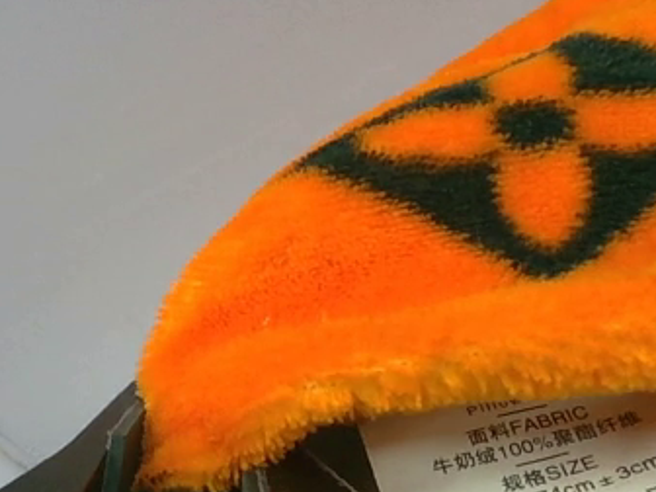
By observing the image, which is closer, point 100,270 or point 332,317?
point 332,317

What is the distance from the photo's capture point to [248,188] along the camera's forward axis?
0.63 metres

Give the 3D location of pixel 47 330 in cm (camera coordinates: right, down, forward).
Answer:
(-25.0, 7.5, 65.4)

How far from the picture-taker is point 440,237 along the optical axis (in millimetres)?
110

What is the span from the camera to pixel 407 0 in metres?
0.56

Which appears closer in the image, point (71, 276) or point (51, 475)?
point (51, 475)

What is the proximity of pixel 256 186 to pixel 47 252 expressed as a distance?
17.8cm

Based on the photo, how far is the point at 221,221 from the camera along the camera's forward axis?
2.102 feet

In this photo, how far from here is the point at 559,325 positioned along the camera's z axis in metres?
0.10

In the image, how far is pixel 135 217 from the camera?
608 mm

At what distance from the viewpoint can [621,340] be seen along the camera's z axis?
9.5 cm

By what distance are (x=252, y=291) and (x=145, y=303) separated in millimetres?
587

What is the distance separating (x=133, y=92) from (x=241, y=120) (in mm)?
86

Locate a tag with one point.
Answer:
(569, 477)

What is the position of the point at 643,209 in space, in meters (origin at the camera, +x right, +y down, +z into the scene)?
(0.043, -0.005, 0.111)

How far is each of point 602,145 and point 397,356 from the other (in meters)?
0.05

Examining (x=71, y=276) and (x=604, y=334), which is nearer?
(x=604, y=334)

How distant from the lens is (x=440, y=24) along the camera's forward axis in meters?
0.59
